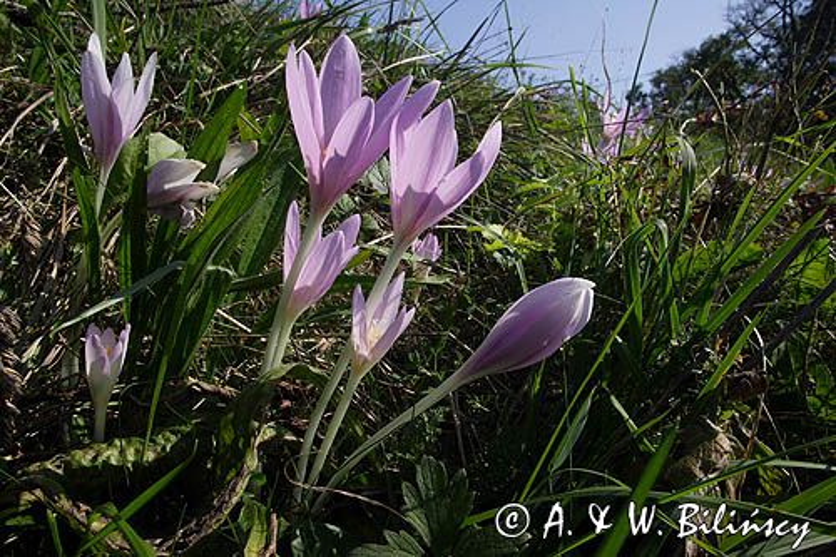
The range from the camera to the purple crocus flower at pixel x=343, y=119 is 0.377m.
Looking through the camera, the flower petal at pixel x=303, y=116 is about 0.378m away.
Comparing how far the white flower stem at pixel x=338, y=377 and the spot at x=301, y=403 are from the camera, the nearer is the white flower stem at pixel x=338, y=377.
Measured from the camera, the spot at x=341, y=168 is 0.391m away.
